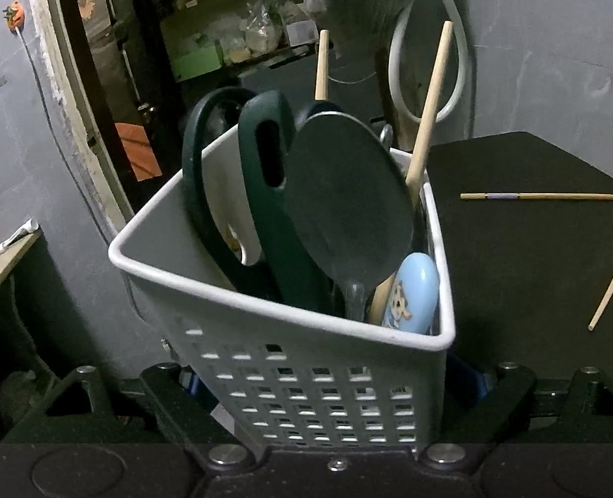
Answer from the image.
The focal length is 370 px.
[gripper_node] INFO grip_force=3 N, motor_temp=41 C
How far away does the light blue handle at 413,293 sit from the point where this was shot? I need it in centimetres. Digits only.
9.7
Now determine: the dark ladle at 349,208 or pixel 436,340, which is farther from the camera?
dark ladle at 349,208
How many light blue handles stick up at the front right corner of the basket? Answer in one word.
One
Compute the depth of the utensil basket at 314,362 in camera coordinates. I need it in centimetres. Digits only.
8.7
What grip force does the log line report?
3 N
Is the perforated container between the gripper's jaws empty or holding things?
holding things
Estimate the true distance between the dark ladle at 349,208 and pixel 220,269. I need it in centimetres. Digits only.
4.9
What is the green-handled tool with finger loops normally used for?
cutting things
